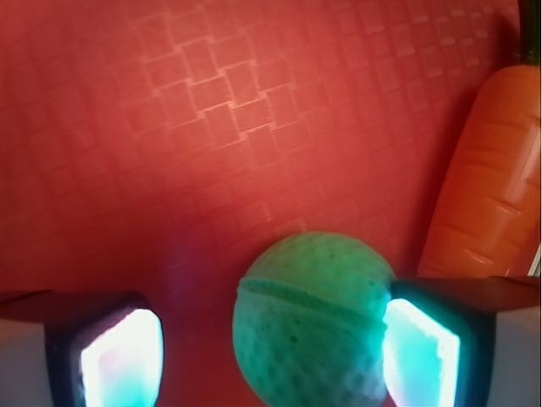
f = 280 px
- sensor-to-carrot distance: 0.067m
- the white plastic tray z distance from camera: not in frame
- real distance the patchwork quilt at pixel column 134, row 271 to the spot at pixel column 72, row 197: can't see any patchwork quilt
